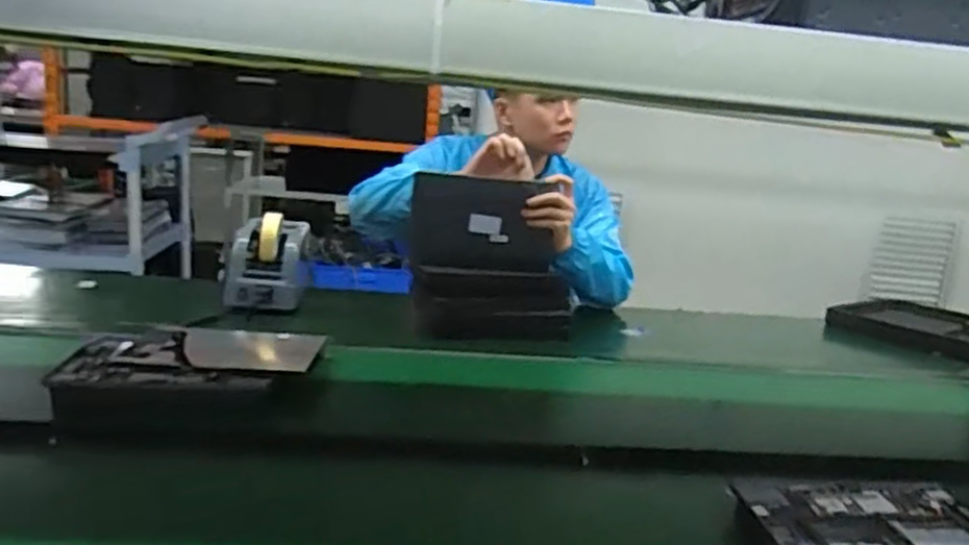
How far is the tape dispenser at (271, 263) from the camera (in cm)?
135.5
